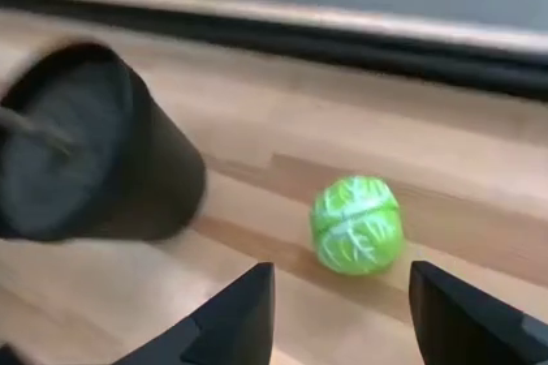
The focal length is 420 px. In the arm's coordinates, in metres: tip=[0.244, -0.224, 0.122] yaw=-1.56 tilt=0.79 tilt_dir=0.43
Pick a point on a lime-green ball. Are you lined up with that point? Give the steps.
Lime-green ball: at (359, 224)
Going straight down, the gripper lands at: (422, 319)
Gap right in the picture ≈ -0.021 m
Gap up in the picture ≈ 0.043 m
Picture right, in the arm's axes = (cos(yaw), sin(yaw)) = (cos(-1.56), sin(-1.56)) = (0.011, -1.000)
Picture up, in the arm's axes = (-sin(yaw), cos(yaw)) = (1.000, 0.011)
Move = gap right × picture right + gap up × picture up = -0.021 × (0.011, -1.000) + 0.043 × (1.000, 0.011) = (0.043, 0.021) m
Target = tip + move = (0.244, -0.224) + (0.043, 0.021) = (0.287, -0.203) m
Distance to move = √(0.043² + 0.021²) = 0.048 m
Lined up (within 0.02 m)? 0.048 ≥ 0.02, so no
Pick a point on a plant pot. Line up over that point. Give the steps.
Plant pot: at (81, 150)
Going straight down, the gripper lands at: (422, 319)
Gap right in the picture ≈ -0.167 m
Gap up in the picture ≈ 0.089 m
Picture right, in the arm's axes = (cos(yaw), sin(yaw)) = (cos(-1.56), sin(-1.56)) = (0.011, -1.000)
Picture up, in the arm's axes = (-sin(yaw), cos(yaw)) = (1.000, 0.011)
Move = gap right × picture right + gap up × picture up = -0.167 × (0.011, -1.000) + 0.089 × (1.000, 0.011) = (0.087, 0.168) m
Target = tip + move = (0.244, -0.224) + (0.087, 0.168) = (0.331, -0.056) m
Distance to move = √(0.087² + 0.168²) = 0.189 m
Lined up already (within 0.02 m)? 0.189 ≥ 0.02, so no
